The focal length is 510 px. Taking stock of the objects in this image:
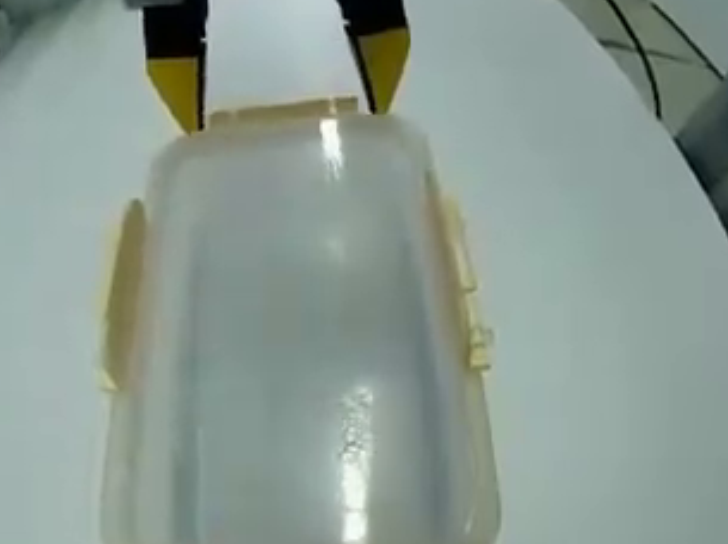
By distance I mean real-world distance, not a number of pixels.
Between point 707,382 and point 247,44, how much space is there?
0.385 meters

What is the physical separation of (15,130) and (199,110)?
25.9 cm

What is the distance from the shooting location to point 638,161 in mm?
297

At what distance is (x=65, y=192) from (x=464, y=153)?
246 mm

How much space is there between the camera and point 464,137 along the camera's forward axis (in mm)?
298

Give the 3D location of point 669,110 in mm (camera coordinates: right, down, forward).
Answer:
(1234, -694, 1690)

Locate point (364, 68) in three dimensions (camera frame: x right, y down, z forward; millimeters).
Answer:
(2, -80, 187)

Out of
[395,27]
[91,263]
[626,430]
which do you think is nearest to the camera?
[395,27]

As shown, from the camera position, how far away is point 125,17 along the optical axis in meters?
0.427

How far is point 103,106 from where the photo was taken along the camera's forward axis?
33.2 cm

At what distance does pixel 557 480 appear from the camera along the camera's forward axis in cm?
18.4

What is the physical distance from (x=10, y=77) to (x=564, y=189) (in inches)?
19.49

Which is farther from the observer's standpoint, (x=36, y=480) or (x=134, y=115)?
(x=134, y=115)

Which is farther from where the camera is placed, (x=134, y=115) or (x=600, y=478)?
(x=134, y=115)

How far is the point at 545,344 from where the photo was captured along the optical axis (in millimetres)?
219

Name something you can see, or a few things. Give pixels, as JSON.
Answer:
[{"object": "clear plastic container", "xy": [297, 356]}]

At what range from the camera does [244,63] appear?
0.351 meters

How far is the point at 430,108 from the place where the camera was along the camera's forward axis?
1.031 feet
